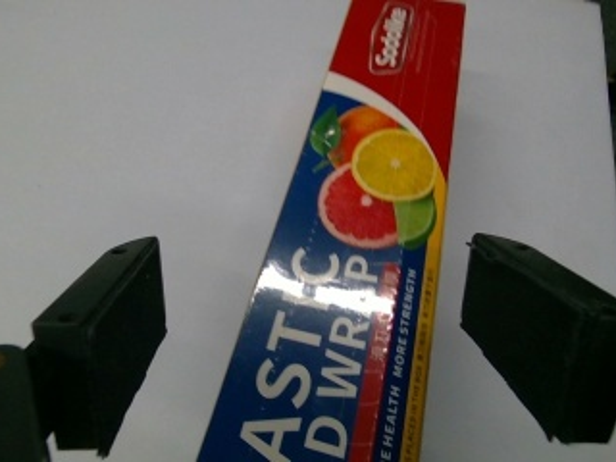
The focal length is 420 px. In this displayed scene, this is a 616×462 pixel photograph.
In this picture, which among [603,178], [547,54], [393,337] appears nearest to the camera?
[393,337]

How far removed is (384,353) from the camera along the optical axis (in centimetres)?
11.5

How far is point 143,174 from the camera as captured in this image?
0.211m

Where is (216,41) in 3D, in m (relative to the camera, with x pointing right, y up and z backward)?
(-0.059, 0.122, -0.264)

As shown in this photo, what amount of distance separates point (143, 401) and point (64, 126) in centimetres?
16.0

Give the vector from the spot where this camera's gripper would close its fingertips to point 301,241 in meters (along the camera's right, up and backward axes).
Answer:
(-0.003, 0.003, -0.018)

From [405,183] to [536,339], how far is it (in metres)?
0.075

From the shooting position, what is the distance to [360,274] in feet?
0.414

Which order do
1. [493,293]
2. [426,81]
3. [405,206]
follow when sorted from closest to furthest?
1. [493,293]
2. [405,206]
3. [426,81]

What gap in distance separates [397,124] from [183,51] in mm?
168

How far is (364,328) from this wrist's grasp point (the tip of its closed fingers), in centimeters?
2.6

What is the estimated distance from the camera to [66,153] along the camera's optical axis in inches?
8.52

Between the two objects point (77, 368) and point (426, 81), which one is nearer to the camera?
point (77, 368)

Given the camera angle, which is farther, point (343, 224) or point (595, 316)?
point (343, 224)

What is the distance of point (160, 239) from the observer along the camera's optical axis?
19.3 centimetres

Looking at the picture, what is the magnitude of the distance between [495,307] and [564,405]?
0.071ft

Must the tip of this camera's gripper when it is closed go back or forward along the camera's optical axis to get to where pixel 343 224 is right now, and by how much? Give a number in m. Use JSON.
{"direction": "forward", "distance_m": 0.022}

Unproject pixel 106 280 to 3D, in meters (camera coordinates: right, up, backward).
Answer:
(-0.037, -0.009, -0.074)

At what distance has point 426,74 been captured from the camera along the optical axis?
0.567 feet

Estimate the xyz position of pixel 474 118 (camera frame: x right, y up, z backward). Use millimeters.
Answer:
(90, 61, -233)

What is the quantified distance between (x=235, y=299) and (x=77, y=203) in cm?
9.6

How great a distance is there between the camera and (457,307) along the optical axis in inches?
7.12

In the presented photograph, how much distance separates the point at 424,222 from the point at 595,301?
0.067 meters

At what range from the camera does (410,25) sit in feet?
0.621

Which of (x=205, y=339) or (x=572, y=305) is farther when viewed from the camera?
(x=205, y=339)

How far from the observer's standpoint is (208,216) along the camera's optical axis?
20.0 centimetres

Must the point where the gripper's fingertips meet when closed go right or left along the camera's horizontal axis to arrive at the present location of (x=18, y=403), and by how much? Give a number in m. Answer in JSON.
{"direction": "left", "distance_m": 0.038}
